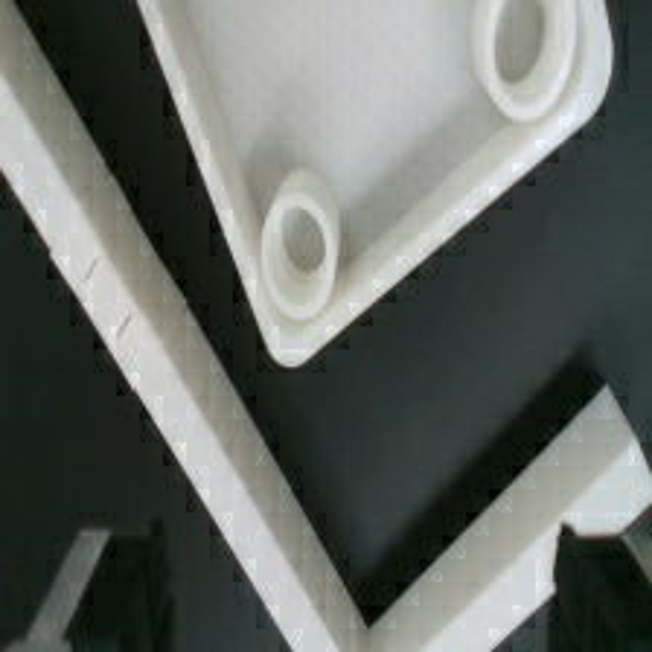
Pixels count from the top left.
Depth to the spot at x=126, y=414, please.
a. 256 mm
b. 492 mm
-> a.
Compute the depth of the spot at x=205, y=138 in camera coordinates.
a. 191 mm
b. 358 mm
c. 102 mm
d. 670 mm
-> a.
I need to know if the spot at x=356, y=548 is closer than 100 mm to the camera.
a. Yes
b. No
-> b.
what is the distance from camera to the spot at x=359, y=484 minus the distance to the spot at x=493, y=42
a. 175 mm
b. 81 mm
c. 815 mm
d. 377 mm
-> b.
